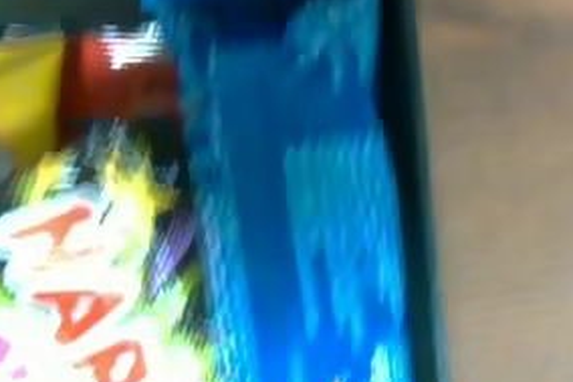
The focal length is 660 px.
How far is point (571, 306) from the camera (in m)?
0.249
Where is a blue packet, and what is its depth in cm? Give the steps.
Pixel: (271, 31)
Edges: (210, 284), (400, 248)
Span in pixels = √((400 - 210)² + (284 - 248)²) = 193 px
True span ≈ 4.3 cm
Depth = focal length × true span / span in pixels = 660 × 4.3 / 193 = 14.7 cm
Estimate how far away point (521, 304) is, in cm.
24.4
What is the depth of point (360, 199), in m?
0.137
